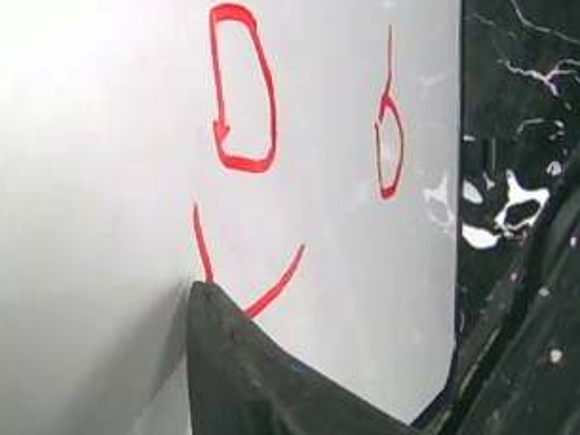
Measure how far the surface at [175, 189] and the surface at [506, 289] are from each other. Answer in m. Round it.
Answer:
0.28 m.
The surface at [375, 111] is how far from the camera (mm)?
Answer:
253 mm.
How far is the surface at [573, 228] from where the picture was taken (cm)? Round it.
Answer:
41 cm.
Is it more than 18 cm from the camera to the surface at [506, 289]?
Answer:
Yes.
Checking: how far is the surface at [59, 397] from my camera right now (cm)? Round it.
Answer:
11 cm.
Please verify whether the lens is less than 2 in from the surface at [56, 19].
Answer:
No.
